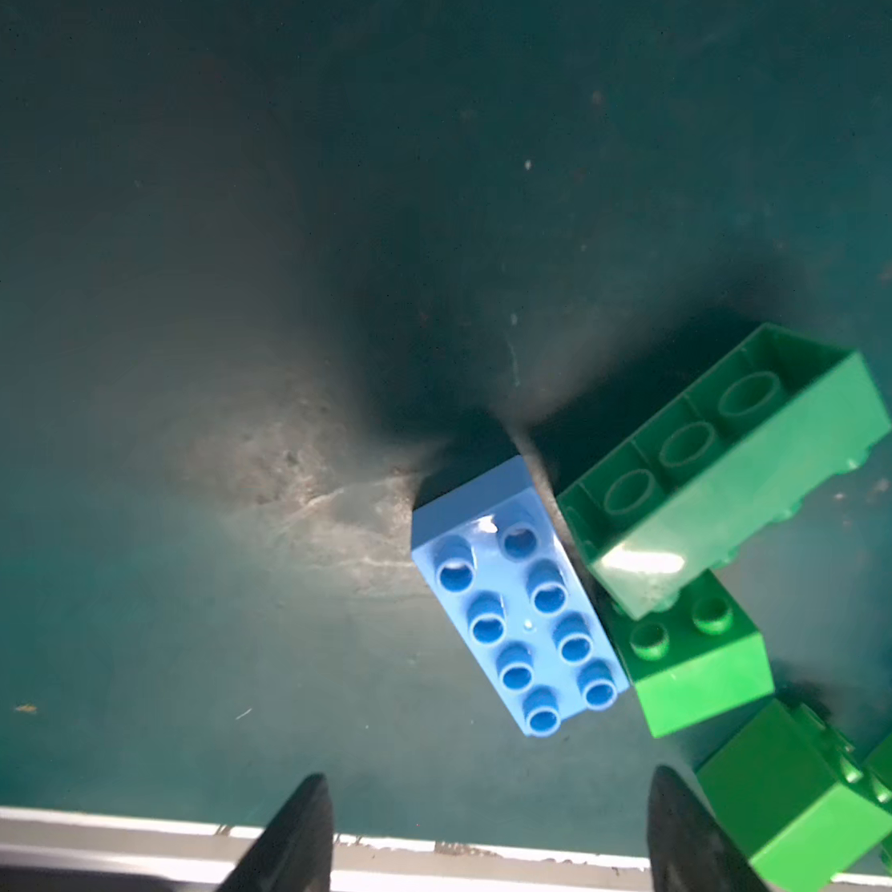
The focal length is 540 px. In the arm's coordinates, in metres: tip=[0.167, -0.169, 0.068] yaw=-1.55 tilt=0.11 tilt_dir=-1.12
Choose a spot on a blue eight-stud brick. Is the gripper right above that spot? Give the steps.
Blue eight-stud brick: at (519, 598)
Going straight down, the gripper lands at: (464, 639)
Error right in the picture ~ 0.014 m
Error up in the picture ~ 0.008 m
Picture right, in the arm's axes = (cos(yaw), sin(yaw)) = (cos(-1.55), sin(-1.55)) = (0.021, -1.000)
Picture up, in the arm's axes = (-sin(yaw), cos(yaw)) = (1.000, 0.021)
Move = error right * picture right + error up * picture up = 0.014 * (0.021, -1.000) + 0.008 * (1.000, 0.021) = (0.008, -0.014) m
Goal = tip + move = (0.167, -0.169) + (0.008, -0.014) = (0.175, -0.183) m
Length of the move = sqrt(0.008**2 + (-0.014)**2) = 0.016 m
Lined up (within 0.02 m)? 0.016 < 0.02, so yes
